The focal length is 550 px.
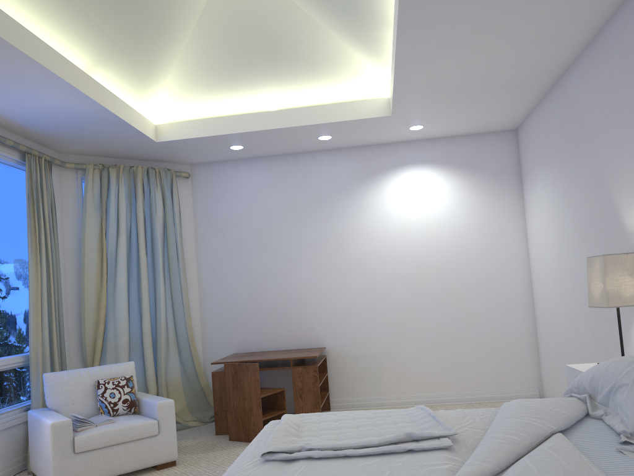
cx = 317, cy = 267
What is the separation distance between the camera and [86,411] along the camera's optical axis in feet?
12.5

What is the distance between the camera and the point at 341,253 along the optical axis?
5286 millimetres

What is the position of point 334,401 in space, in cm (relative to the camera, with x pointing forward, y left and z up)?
(522, -17, -127)

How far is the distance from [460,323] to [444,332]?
17 centimetres

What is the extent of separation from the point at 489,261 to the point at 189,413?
3128 millimetres

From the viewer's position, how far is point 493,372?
5.07 metres

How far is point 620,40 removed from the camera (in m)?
2.96

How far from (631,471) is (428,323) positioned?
11.7 feet

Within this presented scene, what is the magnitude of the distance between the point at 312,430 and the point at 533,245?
3464mm

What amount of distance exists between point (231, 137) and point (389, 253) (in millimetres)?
1799

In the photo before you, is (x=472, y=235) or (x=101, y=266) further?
(x=472, y=235)

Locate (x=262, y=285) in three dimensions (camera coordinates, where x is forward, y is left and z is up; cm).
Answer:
(536, 54, -18)

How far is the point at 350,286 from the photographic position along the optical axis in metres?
5.26

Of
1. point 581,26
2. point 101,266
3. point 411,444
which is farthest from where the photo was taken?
point 101,266

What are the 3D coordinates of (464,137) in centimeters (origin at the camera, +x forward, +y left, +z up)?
(520, -140, 123)

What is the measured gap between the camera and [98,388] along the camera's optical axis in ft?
12.6

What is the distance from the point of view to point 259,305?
5.35 metres

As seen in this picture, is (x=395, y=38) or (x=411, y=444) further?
(x=395, y=38)

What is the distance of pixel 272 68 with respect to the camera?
437cm

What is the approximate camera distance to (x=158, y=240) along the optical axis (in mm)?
5095

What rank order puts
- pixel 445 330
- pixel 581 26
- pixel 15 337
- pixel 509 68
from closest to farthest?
pixel 581 26 → pixel 509 68 → pixel 15 337 → pixel 445 330

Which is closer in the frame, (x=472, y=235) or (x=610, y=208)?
(x=610, y=208)

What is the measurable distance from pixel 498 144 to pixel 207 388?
3.62 meters
